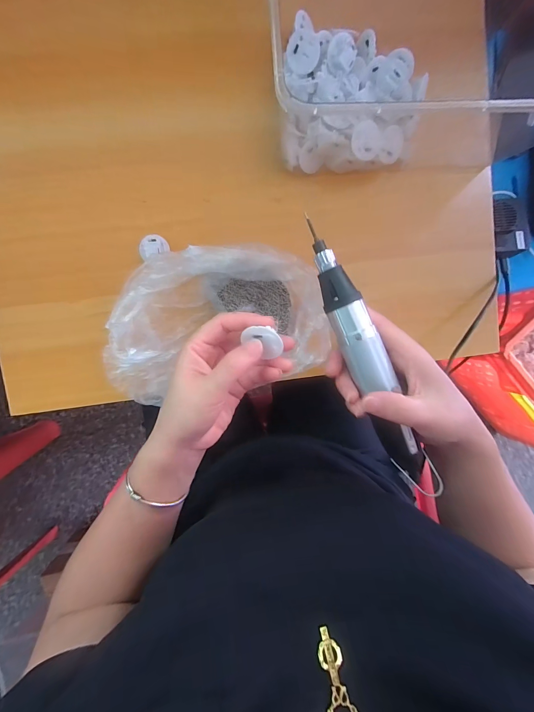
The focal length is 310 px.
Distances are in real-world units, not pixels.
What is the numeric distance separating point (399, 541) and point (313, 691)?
0.326 ft

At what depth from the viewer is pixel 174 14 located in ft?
1.126

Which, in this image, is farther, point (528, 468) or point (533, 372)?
point (528, 468)

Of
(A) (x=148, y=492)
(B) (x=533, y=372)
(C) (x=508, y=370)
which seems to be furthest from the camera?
(B) (x=533, y=372)

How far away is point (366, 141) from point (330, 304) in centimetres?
20.3

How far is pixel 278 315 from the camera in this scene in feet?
1.142

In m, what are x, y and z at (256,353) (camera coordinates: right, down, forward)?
(-0.008, -0.002, 0.225)

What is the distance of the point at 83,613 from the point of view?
0.860ft

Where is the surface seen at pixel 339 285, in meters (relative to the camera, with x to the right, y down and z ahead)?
(0.056, -0.054, 0.236)

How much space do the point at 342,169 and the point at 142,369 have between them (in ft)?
1.005

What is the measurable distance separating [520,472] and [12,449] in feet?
5.261

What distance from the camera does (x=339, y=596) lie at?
201 mm

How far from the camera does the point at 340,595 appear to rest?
0.202m

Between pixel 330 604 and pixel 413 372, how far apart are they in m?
0.169

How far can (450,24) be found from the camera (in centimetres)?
37.4

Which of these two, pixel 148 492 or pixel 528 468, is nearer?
pixel 148 492

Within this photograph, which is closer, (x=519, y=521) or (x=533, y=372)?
(x=519, y=521)

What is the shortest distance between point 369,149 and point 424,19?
0.226 metres

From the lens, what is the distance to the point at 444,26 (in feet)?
1.230

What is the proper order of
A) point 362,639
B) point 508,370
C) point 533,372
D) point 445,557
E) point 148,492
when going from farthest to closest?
point 533,372 > point 508,370 > point 148,492 > point 445,557 > point 362,639

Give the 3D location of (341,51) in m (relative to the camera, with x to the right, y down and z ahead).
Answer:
(0.078, -0.319, 0.320)

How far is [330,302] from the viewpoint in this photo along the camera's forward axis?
240mm

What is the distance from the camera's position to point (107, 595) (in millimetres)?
263
